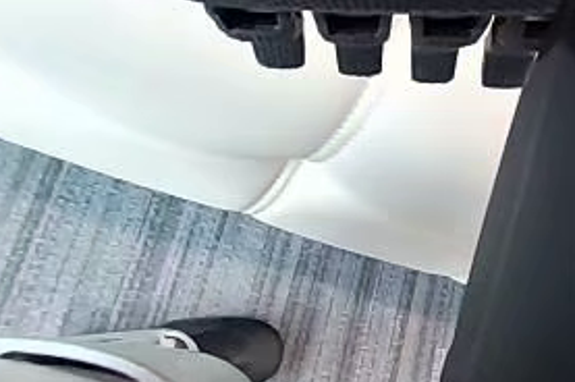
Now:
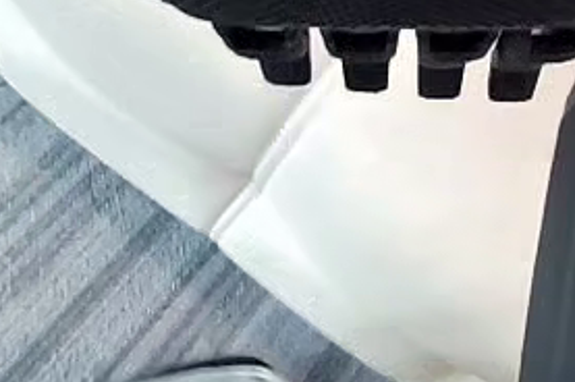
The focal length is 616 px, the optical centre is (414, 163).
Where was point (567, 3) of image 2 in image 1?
on the gripper
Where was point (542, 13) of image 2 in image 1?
on the gripper
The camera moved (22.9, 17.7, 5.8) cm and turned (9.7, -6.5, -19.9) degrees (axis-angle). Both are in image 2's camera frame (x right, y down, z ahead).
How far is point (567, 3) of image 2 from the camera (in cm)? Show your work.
Same point in image 1: it moves with the camera, so can't triangulate
Depth by eye ≈ 6.3 cm
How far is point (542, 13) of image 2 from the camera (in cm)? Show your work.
Same point in image 1: it moves with the camera, so can't triangulate
Depth by eye ≈ 6.7 cm
